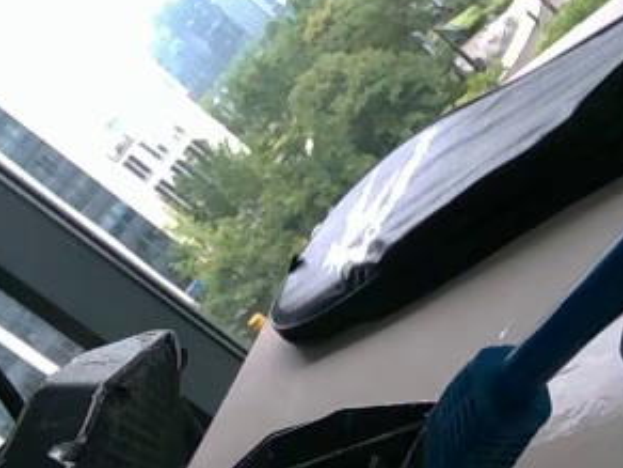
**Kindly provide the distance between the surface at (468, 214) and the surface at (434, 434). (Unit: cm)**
45.8

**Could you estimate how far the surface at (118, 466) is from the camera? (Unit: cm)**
7.9

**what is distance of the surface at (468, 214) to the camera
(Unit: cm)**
54.9

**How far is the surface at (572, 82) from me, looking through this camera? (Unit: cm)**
51.8

